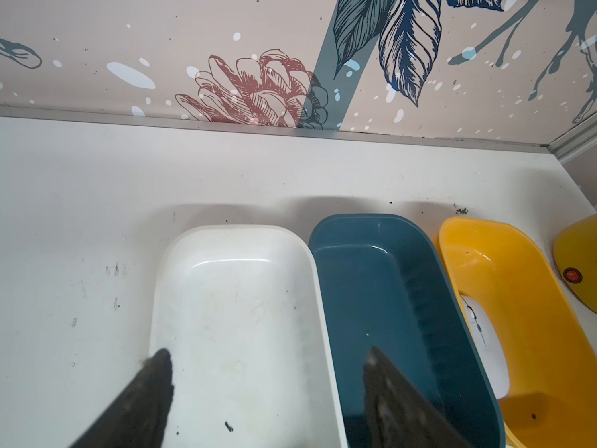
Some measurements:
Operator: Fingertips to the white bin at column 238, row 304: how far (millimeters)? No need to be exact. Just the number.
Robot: 235
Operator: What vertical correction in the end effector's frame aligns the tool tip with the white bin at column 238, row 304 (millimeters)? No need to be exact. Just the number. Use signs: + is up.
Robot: -154
